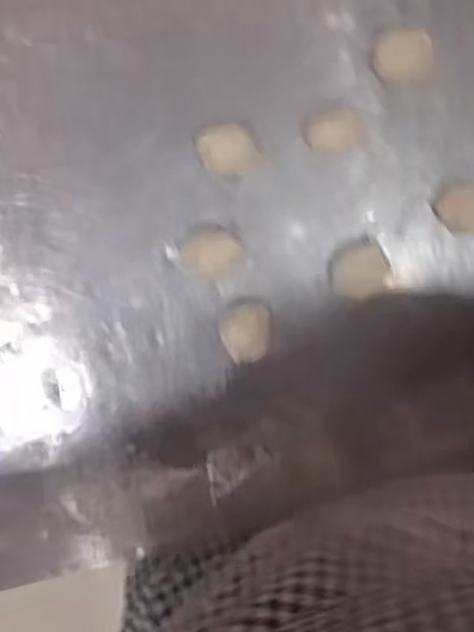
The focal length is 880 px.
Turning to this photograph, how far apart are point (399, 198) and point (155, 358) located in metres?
0.173

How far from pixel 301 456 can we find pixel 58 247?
0.191m

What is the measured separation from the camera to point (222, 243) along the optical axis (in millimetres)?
504

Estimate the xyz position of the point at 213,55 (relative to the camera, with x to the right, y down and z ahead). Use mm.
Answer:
(-13, -149, 500)

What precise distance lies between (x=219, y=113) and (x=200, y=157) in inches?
1.13

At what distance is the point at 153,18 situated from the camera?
497 mm

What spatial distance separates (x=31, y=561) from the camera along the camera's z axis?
21.55 inches

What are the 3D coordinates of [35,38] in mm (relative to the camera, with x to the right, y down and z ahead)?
(-111, -153, 489)

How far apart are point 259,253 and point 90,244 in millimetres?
98

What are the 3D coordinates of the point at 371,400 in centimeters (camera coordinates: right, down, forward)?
(8.2, 5.1, 53.2)

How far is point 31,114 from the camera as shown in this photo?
19.49 inches

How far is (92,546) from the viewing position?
552 mm

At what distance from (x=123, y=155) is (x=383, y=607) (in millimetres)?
297

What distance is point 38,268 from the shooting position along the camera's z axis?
20.18 inches

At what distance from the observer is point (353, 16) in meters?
0.496

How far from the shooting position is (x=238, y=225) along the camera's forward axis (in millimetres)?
515

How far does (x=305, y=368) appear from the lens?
53.1 cm

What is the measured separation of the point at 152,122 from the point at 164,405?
166mm
